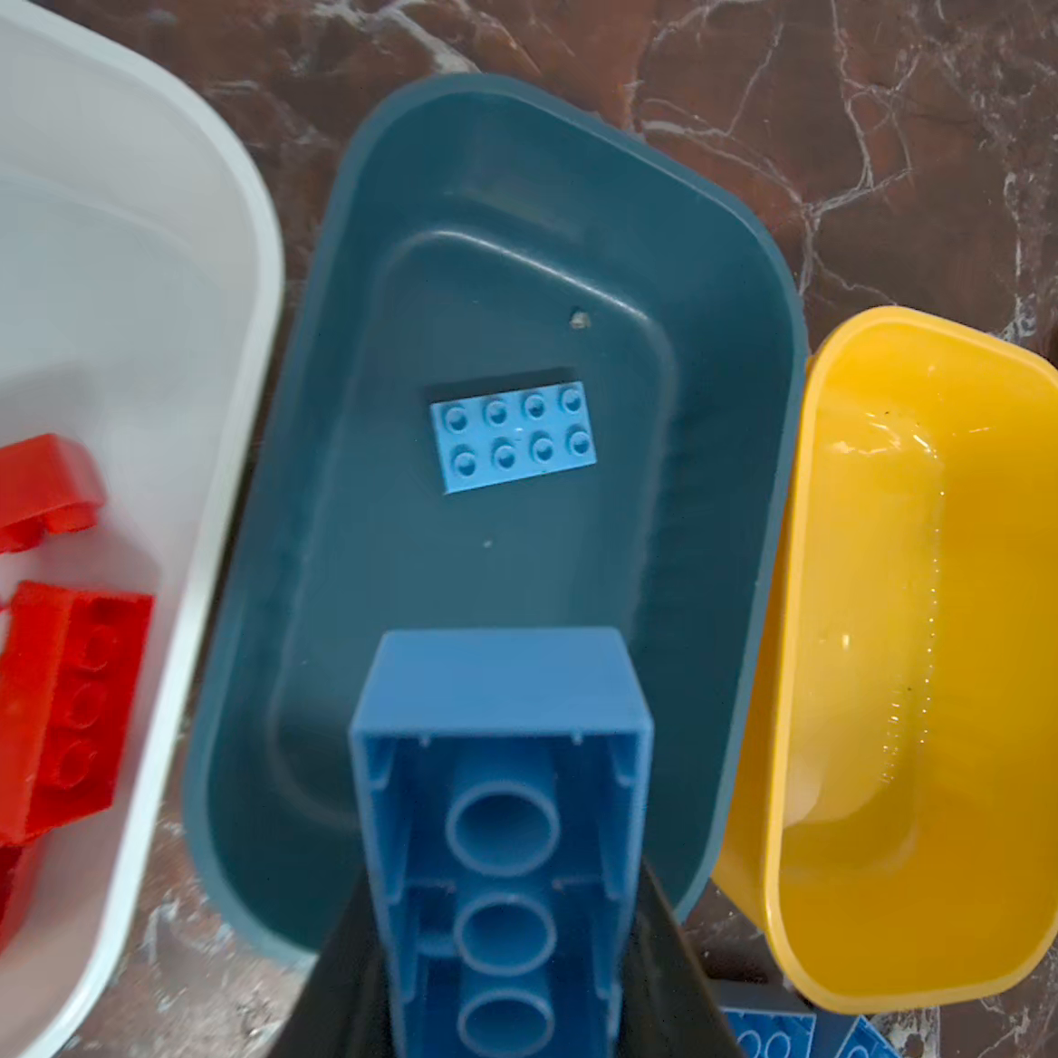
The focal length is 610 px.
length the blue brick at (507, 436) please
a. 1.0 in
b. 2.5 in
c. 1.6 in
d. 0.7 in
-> b
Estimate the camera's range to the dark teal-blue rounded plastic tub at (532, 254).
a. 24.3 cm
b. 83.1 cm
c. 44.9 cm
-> a
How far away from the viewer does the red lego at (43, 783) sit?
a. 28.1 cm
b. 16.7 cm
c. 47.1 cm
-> b
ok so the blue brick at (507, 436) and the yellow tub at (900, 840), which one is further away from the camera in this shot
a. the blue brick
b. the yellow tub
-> b
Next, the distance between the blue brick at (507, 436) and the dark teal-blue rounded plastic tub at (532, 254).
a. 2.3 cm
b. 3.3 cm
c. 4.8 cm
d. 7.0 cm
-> d
